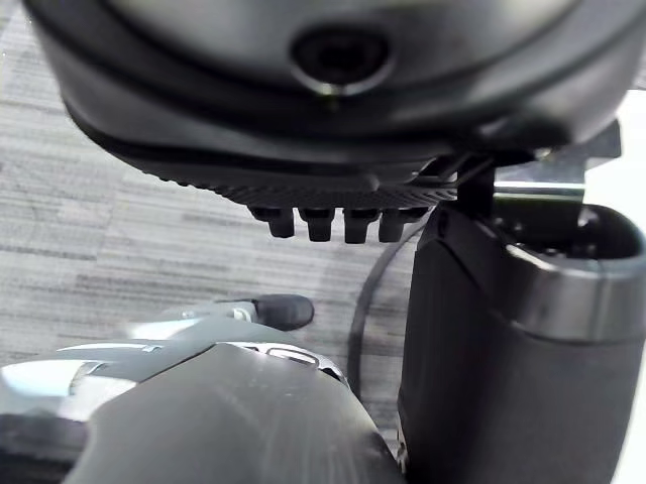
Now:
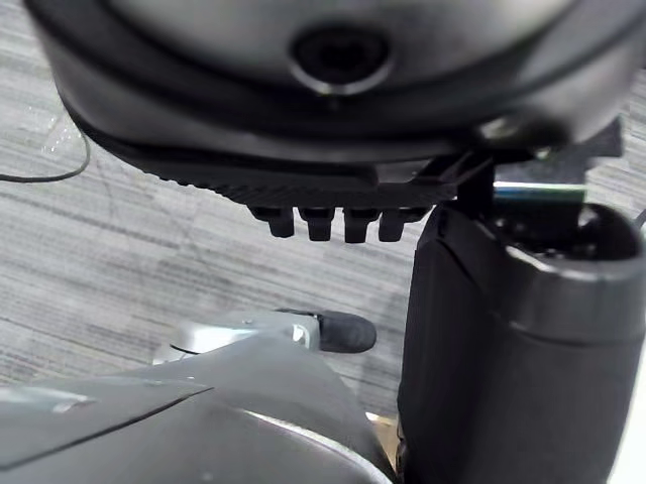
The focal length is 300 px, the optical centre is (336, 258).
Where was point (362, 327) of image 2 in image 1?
[299, 305]
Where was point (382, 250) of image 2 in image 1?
hidden
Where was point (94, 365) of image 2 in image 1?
hidden
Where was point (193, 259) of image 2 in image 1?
[113, 268]
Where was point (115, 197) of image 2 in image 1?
[16, 216]
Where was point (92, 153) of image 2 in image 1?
out of view
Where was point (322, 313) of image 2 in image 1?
[257, 298]
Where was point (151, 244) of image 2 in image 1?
[65, 259]
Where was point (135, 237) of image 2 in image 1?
[46, 255]
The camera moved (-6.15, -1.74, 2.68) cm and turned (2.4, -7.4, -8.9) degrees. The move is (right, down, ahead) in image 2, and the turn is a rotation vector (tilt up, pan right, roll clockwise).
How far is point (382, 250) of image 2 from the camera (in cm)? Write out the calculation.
Same point in image 1: hidden, so can't triangulate
Estimated depth ≈ 60.4 cm
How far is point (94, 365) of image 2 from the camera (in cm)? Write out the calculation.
Same point in image 1: hidden, so can't triangulate
Estimated depth ≈ 53.0 cm
